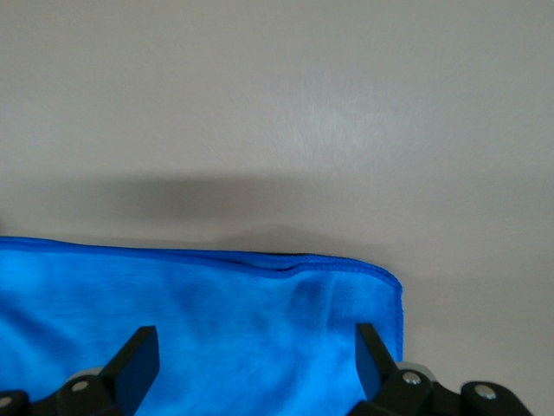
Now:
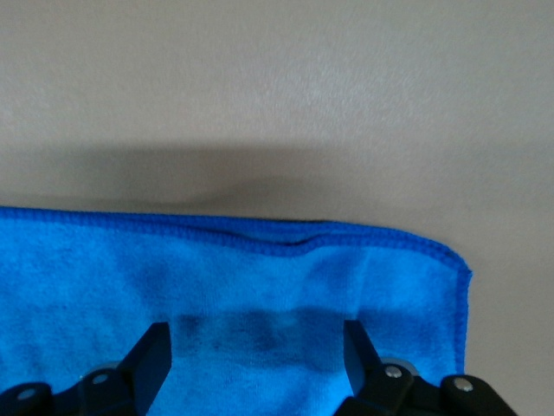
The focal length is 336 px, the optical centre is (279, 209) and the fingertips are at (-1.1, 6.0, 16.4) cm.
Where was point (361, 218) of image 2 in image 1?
[329, 252]
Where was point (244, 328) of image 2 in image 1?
[250, 329]
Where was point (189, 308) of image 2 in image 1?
[212, 314]
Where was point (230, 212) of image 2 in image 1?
[242, 248]
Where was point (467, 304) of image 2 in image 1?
[402, 310]
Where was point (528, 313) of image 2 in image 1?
[448, 316]
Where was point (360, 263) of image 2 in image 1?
[329, 282]
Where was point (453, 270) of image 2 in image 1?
[391, 287]
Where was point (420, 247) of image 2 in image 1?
[369, 271]
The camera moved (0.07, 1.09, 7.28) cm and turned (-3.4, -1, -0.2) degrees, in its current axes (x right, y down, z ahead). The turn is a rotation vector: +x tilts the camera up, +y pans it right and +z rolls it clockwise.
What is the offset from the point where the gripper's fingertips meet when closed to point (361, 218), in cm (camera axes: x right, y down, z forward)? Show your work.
Same point in image 1: (329, 252)
Lens distortion: small
Corrected for the turn = (329, 252) rotated by (3.4, 1, 0.2) degrees = (335, 232)
Shift in x = 335 - 361 = -26 px
Pixels from centre = 335 - 279 = 56 px
Depth = (focal length * move right - pixels from centre * move ahead) / shift = (336 * 0.07 - 56 * 7.28) / (-26) = (23.52 - 407.68) / (-26) = -384.16 / (-26) = 14.8 cm
Right of the camera = (x - centre x) * depth / focal length = (361 - 279) * 14.8 / 336 = 3.6 cm
Down from the camera = (y - centre y) * depth / focal length = (218 - 209) * 14.8 / 336 = 0.4 cm
Offset = (right, down, depth) - fingertips = (3.6, 0.4, 14.8) - (-1.1, 6.0, 16.4) = (4.7, -5.6, -1.6) cm
Between the fingers? no
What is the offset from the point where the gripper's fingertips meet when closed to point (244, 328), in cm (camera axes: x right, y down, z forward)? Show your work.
Same point in image 1: (250, 329)
Lens distortion: small
Corrected for the turn = (250, 329) rotated by (3.4, 1, 0.2) degrees = (256, 307)
Shift in y = 307 - 328 = -21 px
Pixels from centre = 307 - 209 = 98 px
Depth = (focal length * move down - pixels from centre * move ahead) / shift = (336 * 1.09 - 98 * 7.28) / (-21) = (366.24 - 713.44) / (-21) = -347.2 / (-21) = 16.5 cm
Right of the camera = (x - centre x) * depth / focal length = (244 - 279) * 16.5 / 336 = -1.7 cm
Down from the camera = (y - centre y) * depth / focal length = (328 - 209) * 16.5 / 336 = 5.8 cm
Offset = (right, down, depth) - fingertips = (-1.7, 5.8, 16.5) - (-1.1, 6.0, 16.4) = (-0.6, -0.2, 0.1) cm
Between the fingers? yes
